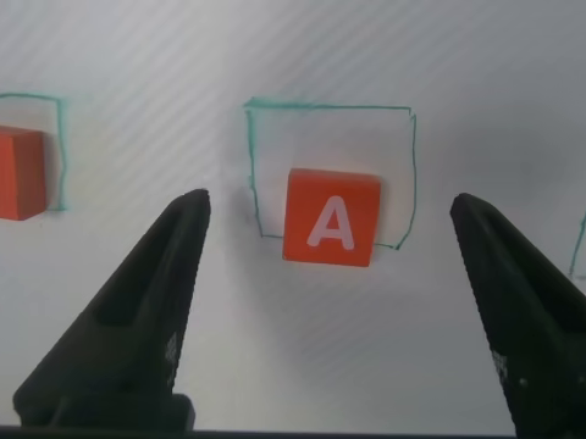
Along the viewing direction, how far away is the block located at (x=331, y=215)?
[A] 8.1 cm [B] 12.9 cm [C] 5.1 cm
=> B
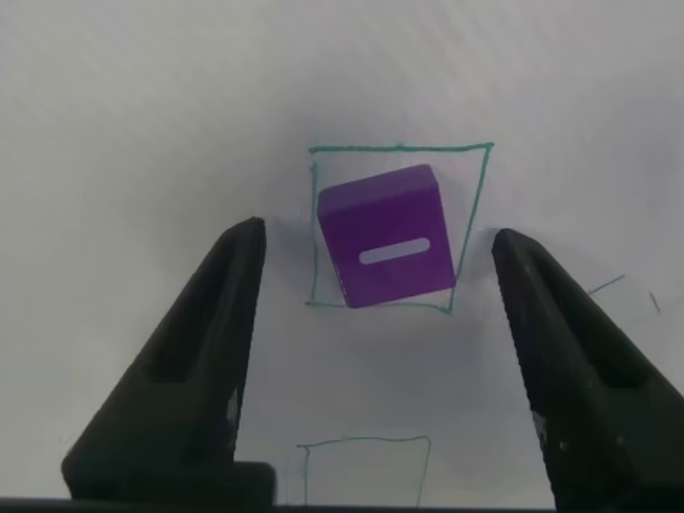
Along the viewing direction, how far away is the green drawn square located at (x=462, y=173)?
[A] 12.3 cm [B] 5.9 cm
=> A
